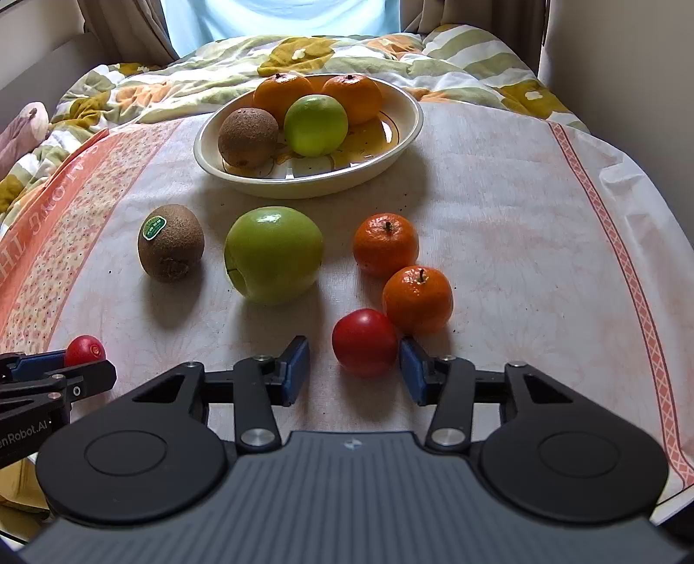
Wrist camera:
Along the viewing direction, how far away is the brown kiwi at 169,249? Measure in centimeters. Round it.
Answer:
Roughly 18 cm.
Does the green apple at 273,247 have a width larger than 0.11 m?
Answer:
No.
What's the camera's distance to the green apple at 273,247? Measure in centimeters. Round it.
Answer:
Roughly 16 cm.
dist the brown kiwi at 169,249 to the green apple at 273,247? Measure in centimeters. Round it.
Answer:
Roughly 8 cm.
